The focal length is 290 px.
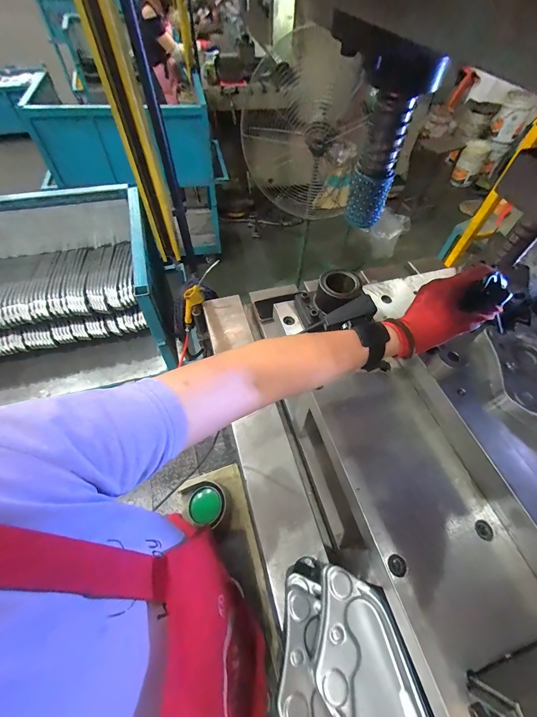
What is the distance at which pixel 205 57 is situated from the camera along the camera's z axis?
6.050ft

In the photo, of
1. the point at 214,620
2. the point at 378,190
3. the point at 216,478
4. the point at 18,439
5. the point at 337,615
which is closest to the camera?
the point at 18,439

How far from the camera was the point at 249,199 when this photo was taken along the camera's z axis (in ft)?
8.558

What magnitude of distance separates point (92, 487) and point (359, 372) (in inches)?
15.53

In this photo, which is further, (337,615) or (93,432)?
(337,615)

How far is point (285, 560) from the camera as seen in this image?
0.519 meters

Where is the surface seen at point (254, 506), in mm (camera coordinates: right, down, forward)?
(-29, 292, 571)

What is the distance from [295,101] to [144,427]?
9.193 feet

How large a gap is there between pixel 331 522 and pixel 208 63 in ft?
8.209

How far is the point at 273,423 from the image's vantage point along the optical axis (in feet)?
2.108

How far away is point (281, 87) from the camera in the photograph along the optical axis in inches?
79.56

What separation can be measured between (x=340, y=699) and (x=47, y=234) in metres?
1.455

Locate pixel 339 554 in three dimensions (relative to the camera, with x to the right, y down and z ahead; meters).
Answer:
(0.119, 0.327, 0.483)

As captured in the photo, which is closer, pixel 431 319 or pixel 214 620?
pixel 214 620

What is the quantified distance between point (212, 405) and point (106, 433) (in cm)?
11.2

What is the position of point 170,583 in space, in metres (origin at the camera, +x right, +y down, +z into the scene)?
(-0.070, 0.161, 0.207)

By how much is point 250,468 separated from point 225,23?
8.966 ft

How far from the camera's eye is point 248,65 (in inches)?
71.71

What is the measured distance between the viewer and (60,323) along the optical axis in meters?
0.992

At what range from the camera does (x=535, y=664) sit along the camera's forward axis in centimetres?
27.4

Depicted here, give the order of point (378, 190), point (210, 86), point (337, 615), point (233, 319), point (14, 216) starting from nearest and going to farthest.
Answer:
point (378, 190)
point (337, 615)
point (233, 319)
point (14, 216)
point (210, 86)

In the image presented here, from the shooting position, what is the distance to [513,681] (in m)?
0.268

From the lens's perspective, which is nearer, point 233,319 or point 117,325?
point 233,319
